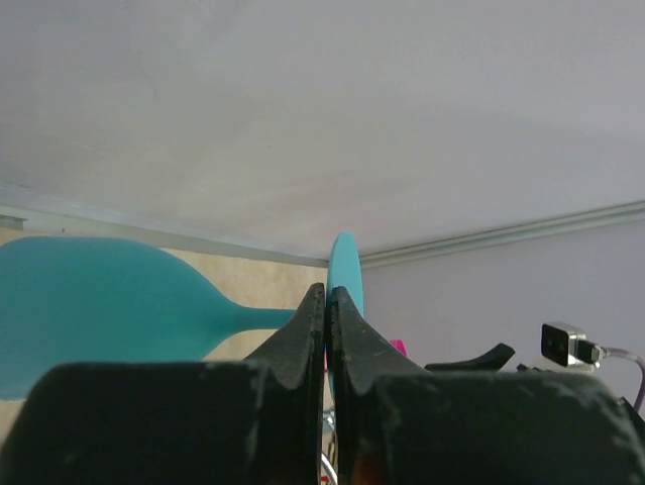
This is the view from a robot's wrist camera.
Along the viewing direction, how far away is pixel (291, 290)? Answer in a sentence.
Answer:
From where the picture was taken, pixel (291, 290) is about 0.702 m away.
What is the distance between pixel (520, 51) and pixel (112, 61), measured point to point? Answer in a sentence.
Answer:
The vector from pixel (520, 51) to pixel (112, 61) has a length of 0.227 m.
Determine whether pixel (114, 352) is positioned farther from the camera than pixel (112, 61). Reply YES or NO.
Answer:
NO
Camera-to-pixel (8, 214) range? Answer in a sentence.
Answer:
The camera's distance to pixel (8, 214) comes out to 0.304 m.
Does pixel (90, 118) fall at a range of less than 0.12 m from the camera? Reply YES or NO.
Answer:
NO
